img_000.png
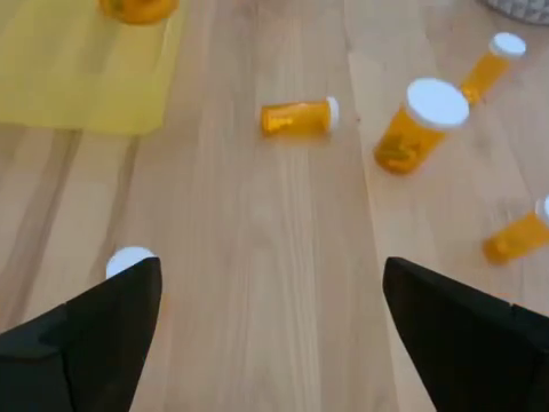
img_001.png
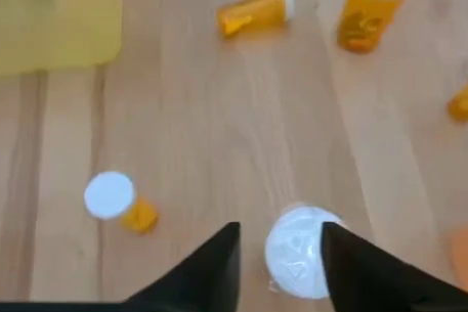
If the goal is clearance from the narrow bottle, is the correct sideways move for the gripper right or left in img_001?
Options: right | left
right
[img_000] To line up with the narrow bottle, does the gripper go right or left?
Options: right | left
right
